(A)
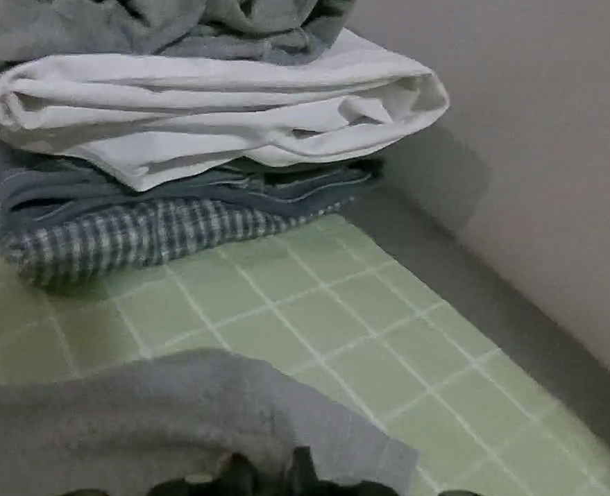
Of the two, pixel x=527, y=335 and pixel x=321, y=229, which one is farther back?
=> Pixel x=321, y=229
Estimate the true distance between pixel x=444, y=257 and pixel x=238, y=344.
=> Approximately 0.164 m
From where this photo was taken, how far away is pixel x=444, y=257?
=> Approximately 0.346 m
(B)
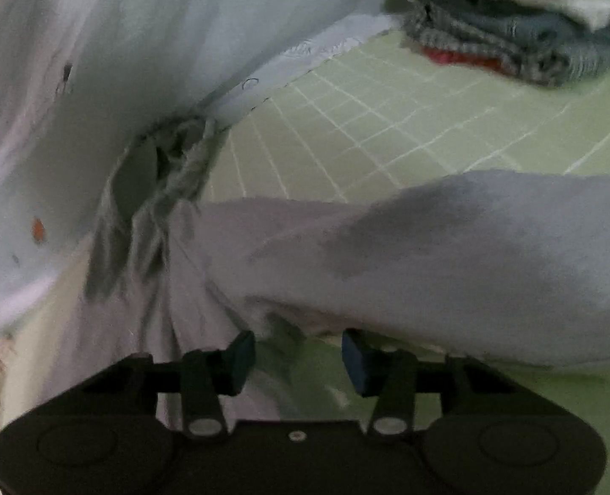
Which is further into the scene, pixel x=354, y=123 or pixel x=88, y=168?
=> Pixel x=88, y=168
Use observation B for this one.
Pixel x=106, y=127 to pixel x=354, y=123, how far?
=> Approximately 0.347 m
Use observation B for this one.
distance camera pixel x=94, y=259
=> Approximately 0.300 m
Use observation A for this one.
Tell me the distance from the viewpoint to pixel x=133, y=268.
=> Approximately 0.293 m
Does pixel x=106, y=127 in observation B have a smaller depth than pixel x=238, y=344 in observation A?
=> Nope
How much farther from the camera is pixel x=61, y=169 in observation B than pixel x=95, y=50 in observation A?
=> 0.166 m
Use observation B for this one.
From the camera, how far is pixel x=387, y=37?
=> Approximately 0.364 m
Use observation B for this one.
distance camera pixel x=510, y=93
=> Approximately 0.198 m
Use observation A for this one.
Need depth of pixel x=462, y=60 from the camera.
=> Approximately 0.319 m
